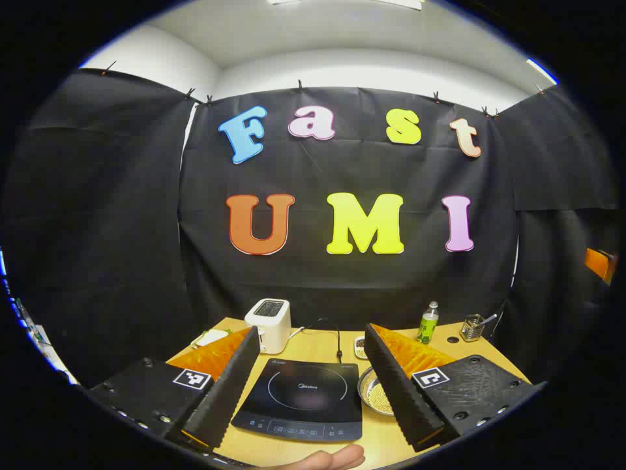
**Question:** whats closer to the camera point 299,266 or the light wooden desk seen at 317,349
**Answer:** light wooden desk seen at 317,349

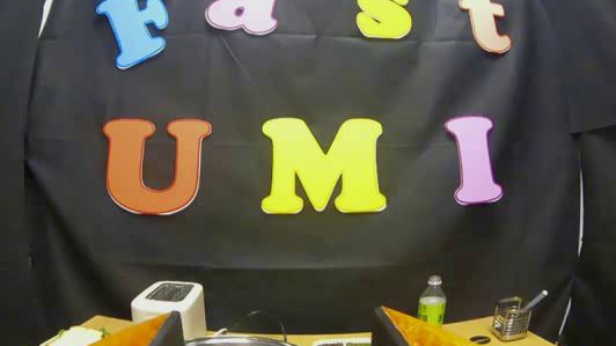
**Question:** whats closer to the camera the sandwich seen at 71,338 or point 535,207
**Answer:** sandwich seen at 71,338

